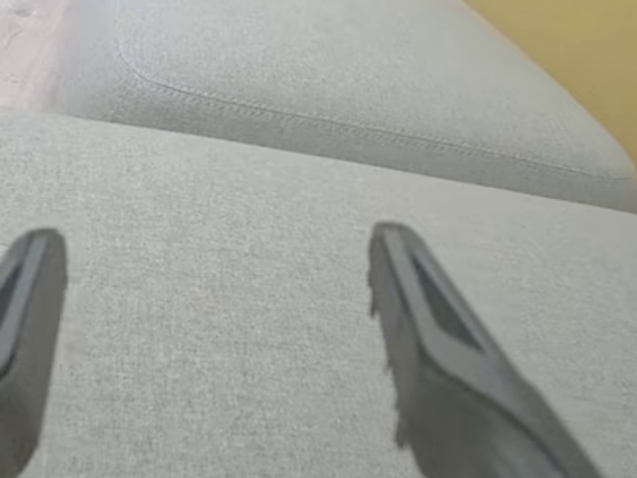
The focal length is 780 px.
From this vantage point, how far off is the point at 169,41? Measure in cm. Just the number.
64.0
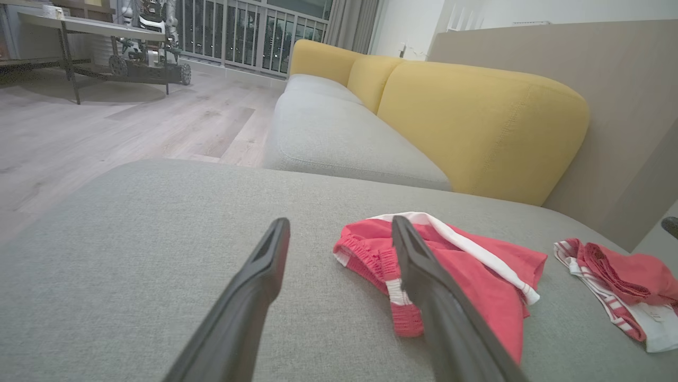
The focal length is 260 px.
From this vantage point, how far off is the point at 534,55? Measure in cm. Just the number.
91.2
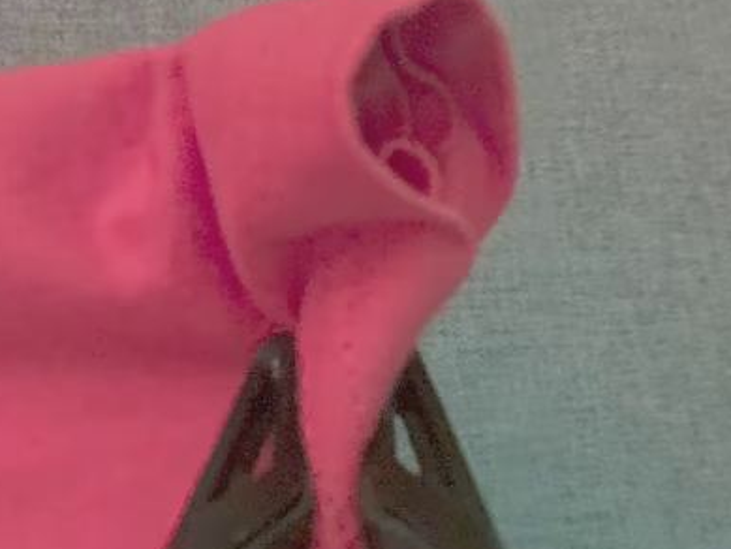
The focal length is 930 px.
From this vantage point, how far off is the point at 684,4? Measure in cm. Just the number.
18.9
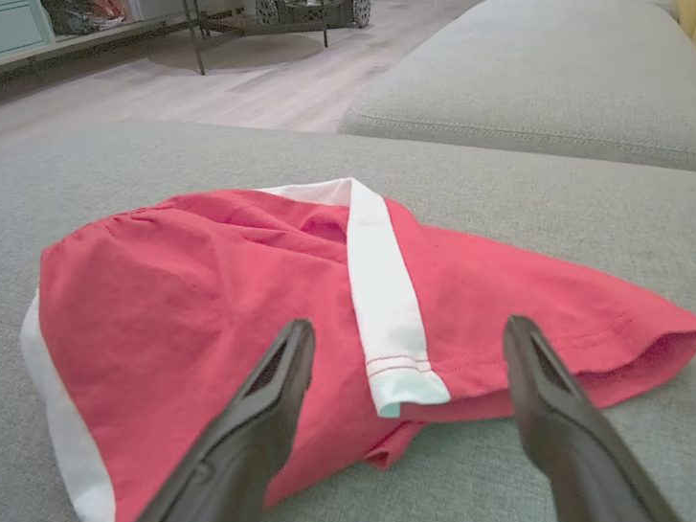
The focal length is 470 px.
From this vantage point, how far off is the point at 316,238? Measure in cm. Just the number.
25.2
